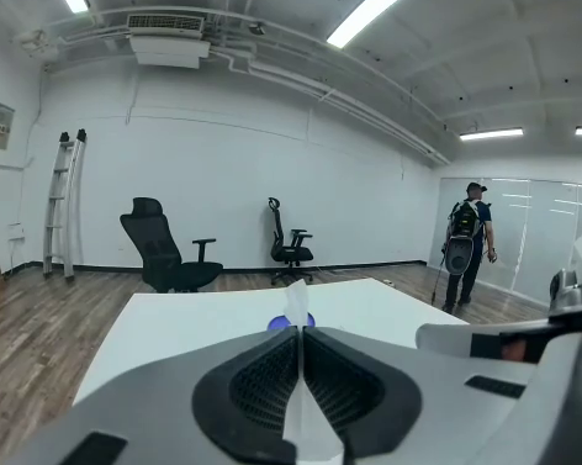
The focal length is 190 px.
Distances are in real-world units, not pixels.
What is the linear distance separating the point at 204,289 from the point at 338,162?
2.710 meters

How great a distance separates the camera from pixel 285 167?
8.584 feet

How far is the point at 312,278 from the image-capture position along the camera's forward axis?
2.607 metres

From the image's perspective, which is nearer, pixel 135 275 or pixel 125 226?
pixel 125 226

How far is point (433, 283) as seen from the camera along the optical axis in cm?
273.8

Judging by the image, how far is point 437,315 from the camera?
460 millimetres

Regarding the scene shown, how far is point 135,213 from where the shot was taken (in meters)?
1.271

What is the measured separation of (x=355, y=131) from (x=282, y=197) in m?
1.837

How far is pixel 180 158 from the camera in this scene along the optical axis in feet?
6.902

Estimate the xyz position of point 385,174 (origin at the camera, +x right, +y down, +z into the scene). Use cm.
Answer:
(183.7, -114.7, 331.2)

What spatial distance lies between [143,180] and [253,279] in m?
1.930

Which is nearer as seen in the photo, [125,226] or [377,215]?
[125,226]

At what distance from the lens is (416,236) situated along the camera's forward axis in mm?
3866

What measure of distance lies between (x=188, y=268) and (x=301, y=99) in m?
2.825

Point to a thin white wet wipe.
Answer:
[296, 294]

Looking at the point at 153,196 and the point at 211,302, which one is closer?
the point at 211,302

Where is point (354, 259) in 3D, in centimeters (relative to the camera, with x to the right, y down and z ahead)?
(116.6, 49.8, 327.4)

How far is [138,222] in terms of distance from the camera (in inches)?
51.34
